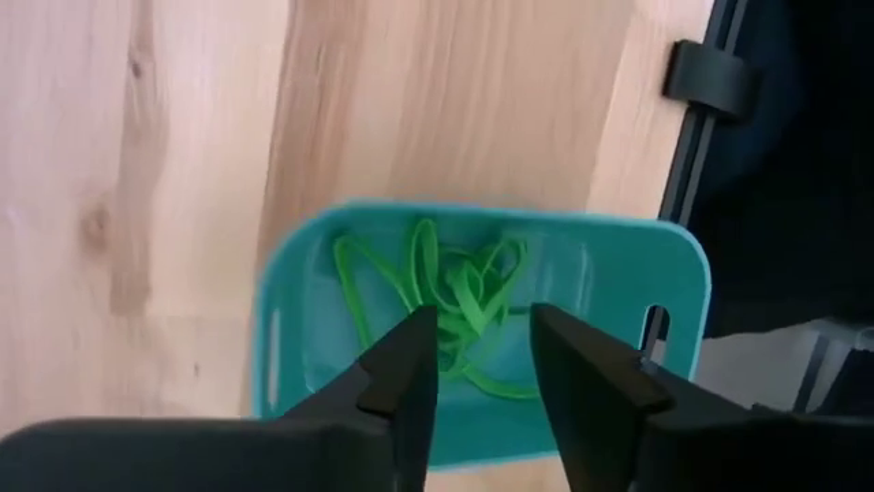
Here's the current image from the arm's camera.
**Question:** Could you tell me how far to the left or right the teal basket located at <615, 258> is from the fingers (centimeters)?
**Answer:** I'd say 6.6 cm right.

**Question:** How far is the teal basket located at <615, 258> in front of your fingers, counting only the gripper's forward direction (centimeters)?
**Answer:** 8.4 cm or so.

